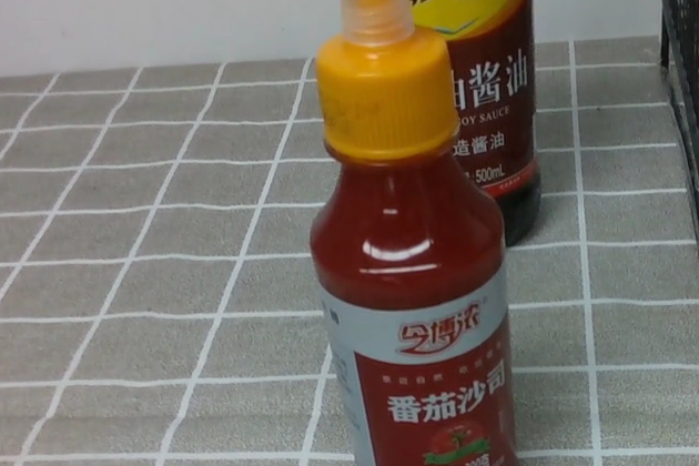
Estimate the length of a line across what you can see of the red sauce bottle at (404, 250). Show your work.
True size: about 5.0 cm
Endpoints: (312, 256), (504, 245)
Size in the image = sqrt((504 - 312)^2 + (256 - 245)^2) = 192 px
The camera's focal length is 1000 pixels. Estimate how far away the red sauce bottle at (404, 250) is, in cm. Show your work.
Distance = focal length * true size / size in the image = 1000 * 5.0 / 192 = 26.0 cm
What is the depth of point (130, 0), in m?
0.57
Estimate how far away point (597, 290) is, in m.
0.40
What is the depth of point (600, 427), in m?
0.34
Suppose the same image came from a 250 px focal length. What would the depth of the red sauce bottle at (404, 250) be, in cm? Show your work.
Distance = focal length * true size / size in the image = 250 * 5.0 / 192 = 6.5 cm
